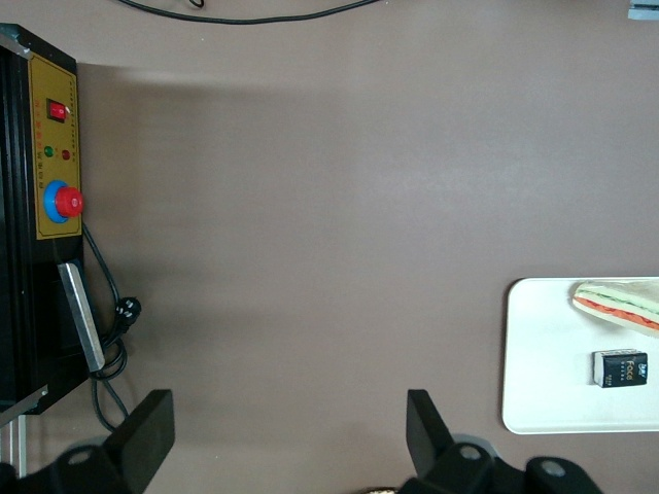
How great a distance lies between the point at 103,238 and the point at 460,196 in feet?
1.72

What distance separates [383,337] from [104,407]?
0.44 meters

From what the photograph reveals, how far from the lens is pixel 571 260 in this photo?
0.61 meters

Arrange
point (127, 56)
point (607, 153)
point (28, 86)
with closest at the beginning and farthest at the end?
point (28, 86), point (127, 56), point (607, 153)

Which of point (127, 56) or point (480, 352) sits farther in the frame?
point (480, 352)

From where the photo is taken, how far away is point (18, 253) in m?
0.44

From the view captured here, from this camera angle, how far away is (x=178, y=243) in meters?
0.58

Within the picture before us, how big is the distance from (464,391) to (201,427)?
0.42m

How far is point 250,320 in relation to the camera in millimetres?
599

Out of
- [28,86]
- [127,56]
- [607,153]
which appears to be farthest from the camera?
[607,153]

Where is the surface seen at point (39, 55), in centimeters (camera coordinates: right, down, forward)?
(-33.4, -22.5, 45.4)

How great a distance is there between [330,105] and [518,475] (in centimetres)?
54.7

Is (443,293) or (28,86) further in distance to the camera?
(443,293)

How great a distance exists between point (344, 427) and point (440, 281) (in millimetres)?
274

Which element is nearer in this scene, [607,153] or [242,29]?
[242,29]

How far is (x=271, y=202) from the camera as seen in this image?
581 mm

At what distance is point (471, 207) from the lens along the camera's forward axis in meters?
0.60

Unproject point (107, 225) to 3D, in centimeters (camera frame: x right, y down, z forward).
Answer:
(-32.2, -3.8, 56.9)

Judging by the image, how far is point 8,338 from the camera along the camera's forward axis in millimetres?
438

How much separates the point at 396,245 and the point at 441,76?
252 millimetres

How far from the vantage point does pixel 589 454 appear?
25.73 inches

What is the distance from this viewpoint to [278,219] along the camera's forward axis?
0.58 m

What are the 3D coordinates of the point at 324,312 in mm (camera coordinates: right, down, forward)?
(-11, 90, 603)
